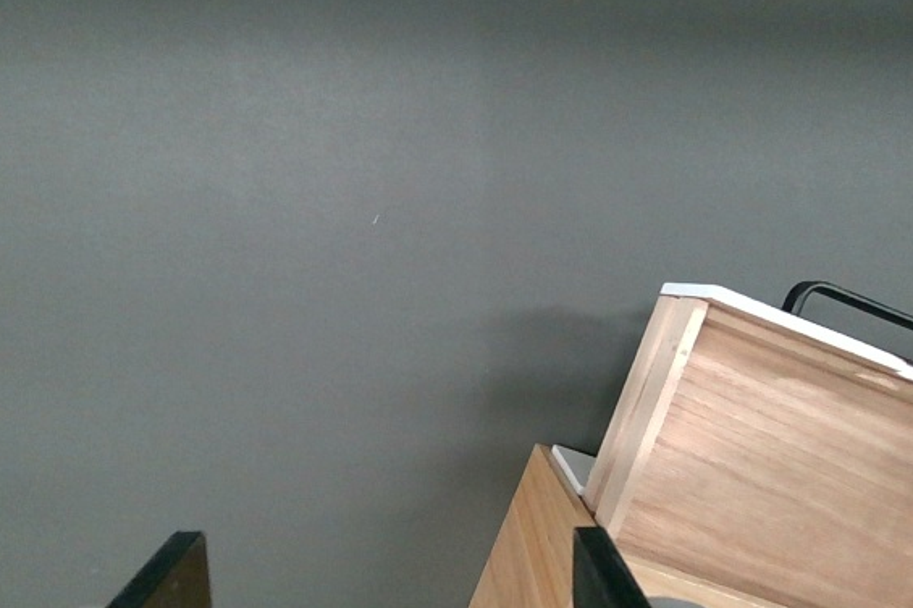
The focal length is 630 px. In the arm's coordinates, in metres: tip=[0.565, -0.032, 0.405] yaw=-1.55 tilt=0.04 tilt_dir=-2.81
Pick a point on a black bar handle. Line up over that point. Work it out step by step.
Black bar handle: at (800, 293)
Going straight down, the gripper lands at: (416, 344)
Gap right in the image: about 0.271 m
Gap up in the image: about 0.049 m
Image right, in the arm's axes = (cos(yaw), sin(yaw)) = (cos(-1.55), sin(-1.55)) = (0.021, -1.000)
Image up, in the arm's axes = (-sin(yaw), cos(yaw)) = (1.000, 0.021)
Move = gap right * image right + gap up * image up = 0.271 * (0.021, -1.000) + 0.049 * (1.000, 0.021) = (0.055, -0.270) m
New position = tip + move = (0.565, -0.032) + (0.055, -0.270) = (0.620, -0.302) m
Length of the move = sqrt(0.055^2 + (-0.270)^2) = 0.276 m
Lined up before the move (within 0.02 m)? 0.276 >= 0.02, so no
